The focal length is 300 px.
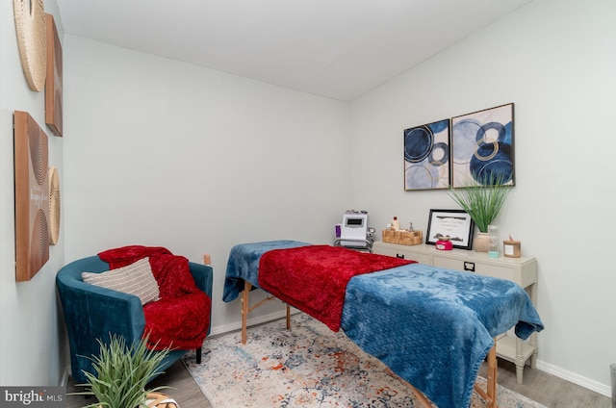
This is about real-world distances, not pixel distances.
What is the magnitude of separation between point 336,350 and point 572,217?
195 centimetres

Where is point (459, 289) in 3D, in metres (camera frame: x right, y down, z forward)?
(0.69, 0.39, 1.35)

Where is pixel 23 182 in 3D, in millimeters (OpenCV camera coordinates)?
(-957, -73, 997)

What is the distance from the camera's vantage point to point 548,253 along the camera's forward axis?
6.83ft

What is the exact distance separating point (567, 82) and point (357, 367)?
2.46m

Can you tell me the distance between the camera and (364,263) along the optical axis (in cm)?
184

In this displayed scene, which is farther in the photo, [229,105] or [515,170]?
[229,105]

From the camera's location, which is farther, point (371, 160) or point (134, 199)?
point (371, 160)

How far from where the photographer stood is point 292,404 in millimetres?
1804

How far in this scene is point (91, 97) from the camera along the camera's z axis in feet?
7.62

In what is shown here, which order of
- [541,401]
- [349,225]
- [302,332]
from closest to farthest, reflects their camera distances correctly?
[541,401], [302,332], [349,225]

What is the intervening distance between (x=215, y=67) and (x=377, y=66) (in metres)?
1.60

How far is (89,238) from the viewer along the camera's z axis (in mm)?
2305

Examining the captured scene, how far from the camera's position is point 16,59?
1.04m

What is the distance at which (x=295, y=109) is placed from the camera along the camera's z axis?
341 cm

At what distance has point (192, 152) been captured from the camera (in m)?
2.76

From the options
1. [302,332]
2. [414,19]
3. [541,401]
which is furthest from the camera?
[302,332]

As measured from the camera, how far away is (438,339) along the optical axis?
3.80ft

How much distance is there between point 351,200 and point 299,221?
801 mm

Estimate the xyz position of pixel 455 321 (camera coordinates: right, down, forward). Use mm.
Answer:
(556, 444, 1114)

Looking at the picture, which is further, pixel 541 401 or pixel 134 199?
pixel 134 199

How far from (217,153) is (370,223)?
1886mm

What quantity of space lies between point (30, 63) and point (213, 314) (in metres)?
2.35
